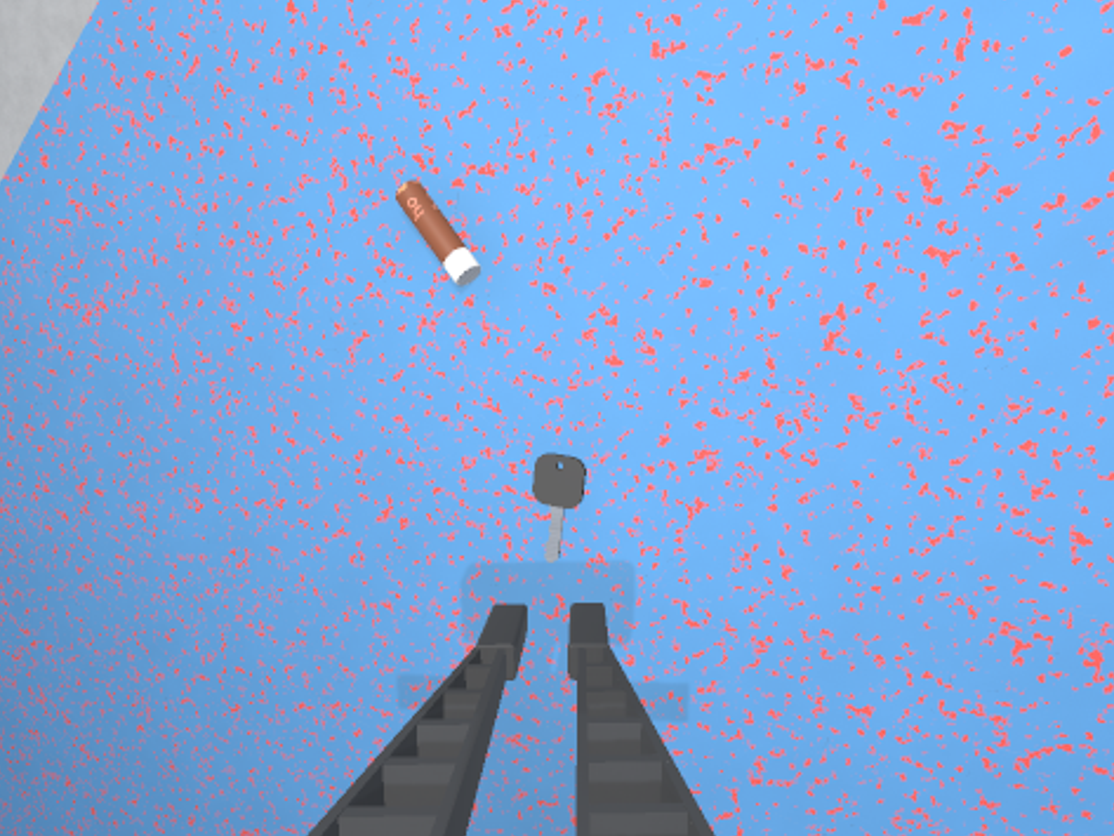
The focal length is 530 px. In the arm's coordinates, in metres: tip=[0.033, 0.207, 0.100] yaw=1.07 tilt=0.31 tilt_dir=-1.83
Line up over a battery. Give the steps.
Battery: at (436, 231)
Where the gripper would land: (626, 519)
Gap right in the image ≈ -0.089 m
Gap up in the image ≈ 0.135 m
Image right, in the arm's axes = (cos(yaw), sin(yaw)) = (cos(1.07), sin(1.07)) = (0.480, 0.877)
Image up, in the arm's axes = (-sin(yaw), cos(yaw)) = (-0.877, 0.480)
Move = gap right * image right + gap up * image up = -0.089 * (0.480, 0.877) + 0.135 * (-0.877, 0.480) = (-0.161, -0.013) m
Goal = tip + move = (0.033, 0.207) + (-0.161, -0.013) = (-0.128, 0.194) m
Distance to move = sqrt((-0.161)^2 + (-0.013)^2) = 0.162 m
Lined up already (within 0.02 m)? 0.162 >= 0.02, so no
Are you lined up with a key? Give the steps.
Key: at (557, 493)
Where the gripper would land: (626, 519)
Gap right in the image ≈ -0.035 m
Gap up in the image ≈ 0.012 m
Image right, in the arm's axes = (cos(yaw), sin(yaw)) = (cos(1.07), sin(1.07)) = (0.480, 0.877)
Image up, in the arm's axes = (-sin(yaw), cos(yaw)) = (-0.877, 0.480)
Move = gap right * image right + gap up * image up = -0.035 * (0.480, 0.877) + 0.012 * (-0.877, 0.480) = (-0.027, -0.025) m
Goal = tip + move = (0.033, 0.207) + (-0.027, -0.025) = (0.006, 0.182) m
Distance to move = sqrt((-0.027)^2 + (-0.025)^2) = 0.037 m
Lined up (within 0.02 m)? 0.037 >= 0.02, so no
